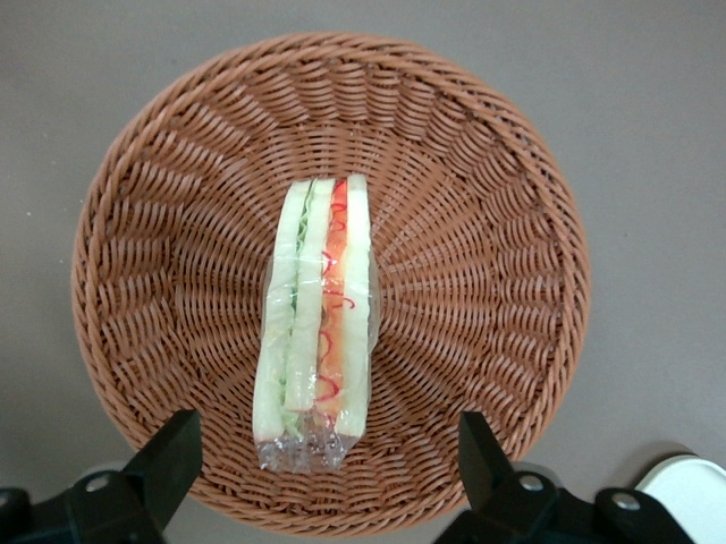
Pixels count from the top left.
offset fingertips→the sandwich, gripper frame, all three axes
Left by 1.1 cm, then up by 2.5 cm, then forward by 4.1 cm.
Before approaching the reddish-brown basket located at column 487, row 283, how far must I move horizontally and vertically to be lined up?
Right by 9.3 cm, then up by 2.7 cm.
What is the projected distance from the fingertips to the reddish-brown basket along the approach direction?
13.4 cm.
